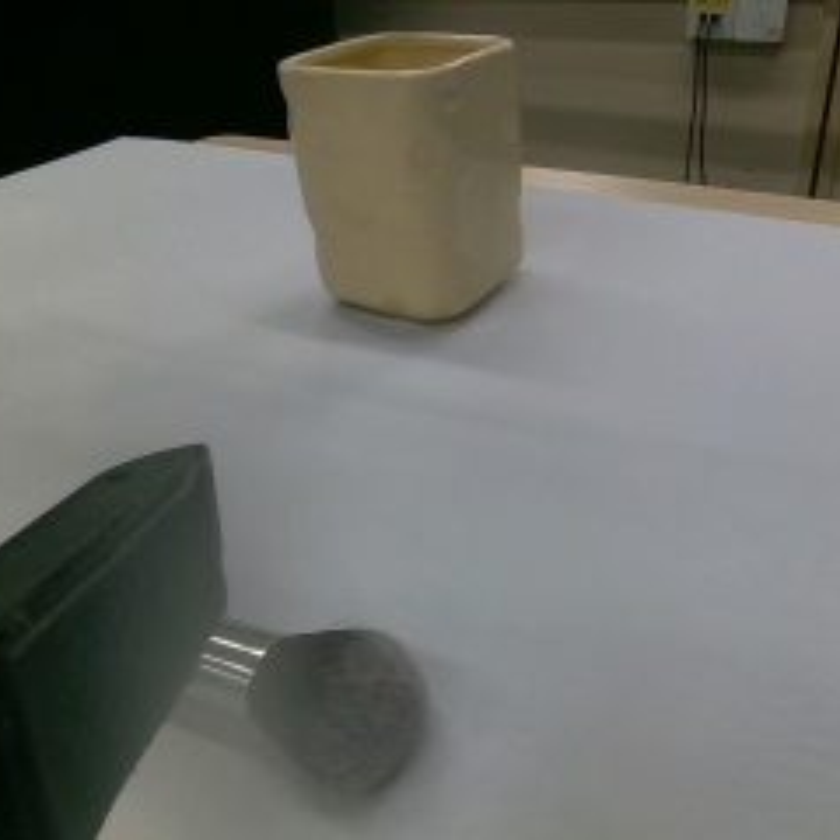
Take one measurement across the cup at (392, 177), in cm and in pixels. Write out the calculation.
True span: about 9.6 cm
Edge pixels: (299, 183), (519, 170)
Span in the image = sqrt((519 - 299)^2 + (183 - 170)^2) = 220 px
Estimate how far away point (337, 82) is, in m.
0.29
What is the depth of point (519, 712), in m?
0.18
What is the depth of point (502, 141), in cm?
33.0
